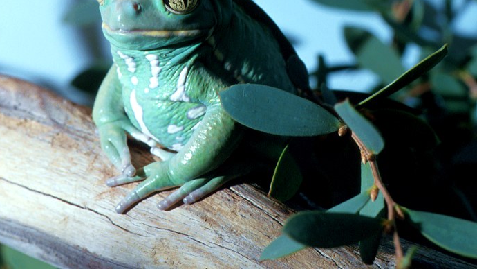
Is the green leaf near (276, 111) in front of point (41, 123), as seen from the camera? yes
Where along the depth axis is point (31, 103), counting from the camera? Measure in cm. 20.6
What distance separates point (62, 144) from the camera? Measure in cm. 19.5
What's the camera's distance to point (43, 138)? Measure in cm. 19.7
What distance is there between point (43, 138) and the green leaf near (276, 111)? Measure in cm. 7.1
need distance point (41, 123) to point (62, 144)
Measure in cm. 0.9
